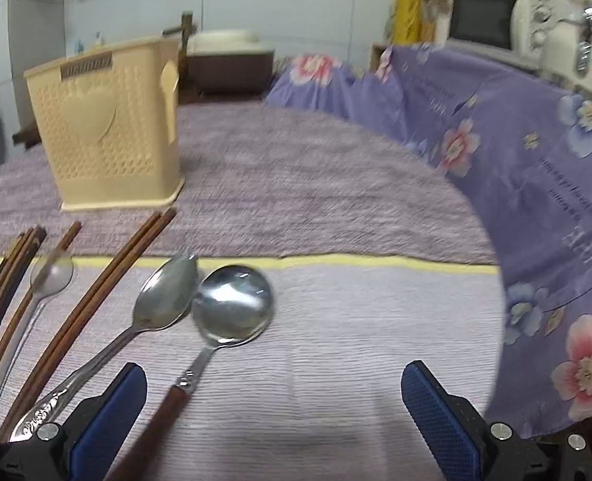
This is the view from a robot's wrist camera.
Q1. Need the closer of the spot at (367, 199) and the wooden-handled spoon at (214, 333) to the camera. Format: JSON
A1. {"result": "wooden-handled spoon at (214, 333)"}

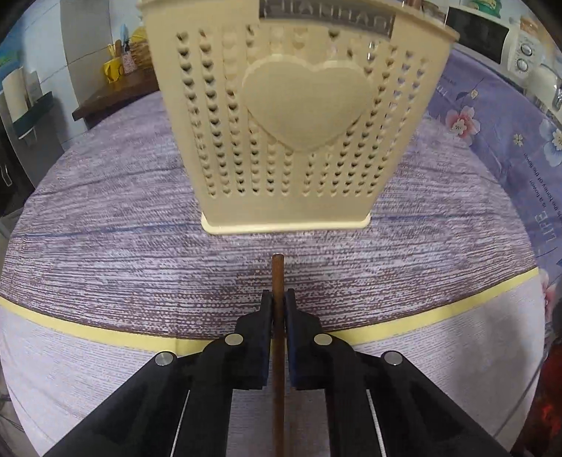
Q2. Need the closer of the cream holder at (288, 138) and the spot at (356, 369) to the camera. Format: JSON
A2. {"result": "spot at (356, 369)"}

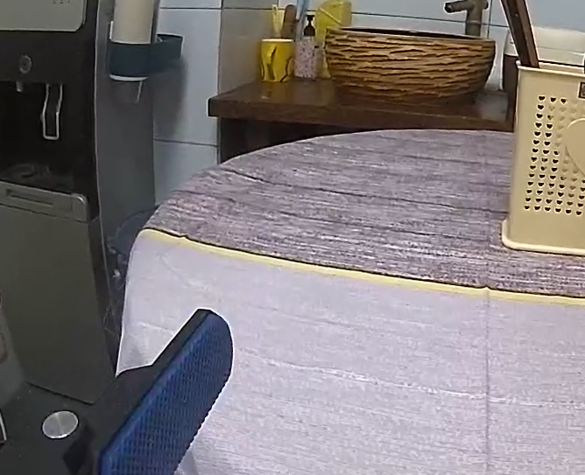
Q3. Need the closer of the round table at (361, 445) and the woven basin at (411, 65) to the camera. Format: JSON
A3. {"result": "round table"}

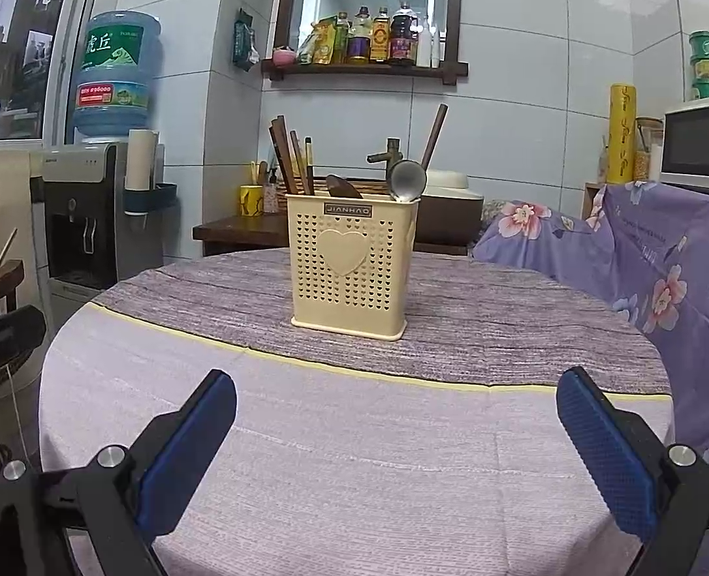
Q4. Need the closer of the metal spoon at (409, 179) and the spot at (92, 83) to the camera. Format: JSON
A4. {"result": "metal spoon at (409, 179)"}

